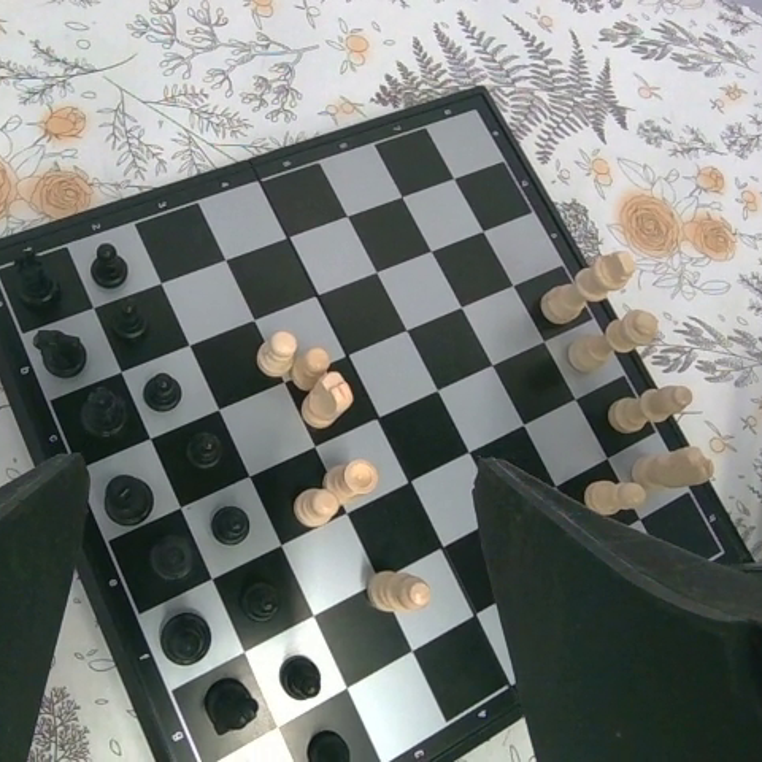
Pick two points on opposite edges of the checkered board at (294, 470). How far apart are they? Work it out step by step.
Physical size ≈ 23.6 cm
Edge pixels: (88, 555), (566, 360)
Apparent size = sqrt((566 - 88)^2 + (555 - 360)^2) = 516 px
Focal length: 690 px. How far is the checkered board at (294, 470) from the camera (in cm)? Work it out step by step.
Distance from the camera = focal length * physical size / apparent size = 690 * 23.6 / 516 = 31.6 cm
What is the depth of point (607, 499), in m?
0.309
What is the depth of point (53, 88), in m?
0.338
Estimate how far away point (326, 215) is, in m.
0.329
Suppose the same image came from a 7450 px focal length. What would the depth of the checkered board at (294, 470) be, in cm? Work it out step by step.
Distance from the camera = focal length * physical size / apparent size = 7450 * 23.6 / 516 = 340.7 cm
